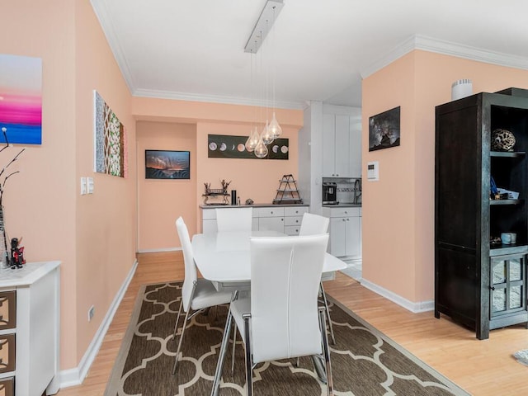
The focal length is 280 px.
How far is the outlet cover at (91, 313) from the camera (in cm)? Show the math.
Opposite edges: (93, 305), (89, 321)
Real size ≈ 11.7 cm
Size in the image = √((93 - 89)² + (321 - 305)²) = 16 px
Depth = focal length · real size / size in the image = 280 · 11.7 / 16 = 204.8 cm
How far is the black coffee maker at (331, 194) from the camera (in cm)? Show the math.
Opposite edges: (330, 182), (330, 204)
Real size ≈ 38.0 cm
Size in the image = 204 - 182 = 22 px
Depth = focal length · real size / size in the image = 280 · 38.0 / 22 = 483.6 cm
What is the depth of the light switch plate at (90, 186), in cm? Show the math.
Opposite edges: (90, 177), (90, 193)
Real size ≈ 11.9 cm
Size in the image = 193 - 177 = 16 px
Depth = focal length · real size / size in the image = 280 · 11.9 / 16 = 208.2 cm
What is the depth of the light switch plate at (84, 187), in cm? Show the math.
Opposite edges: (83, 176), (83, 194)
Real size ≈ 11.9 cm
Size in the image = 194 - 176 = 18 px
Depth = focal length · real size / size in the image = 280 · 11.9 / 18 = 185.1 cm
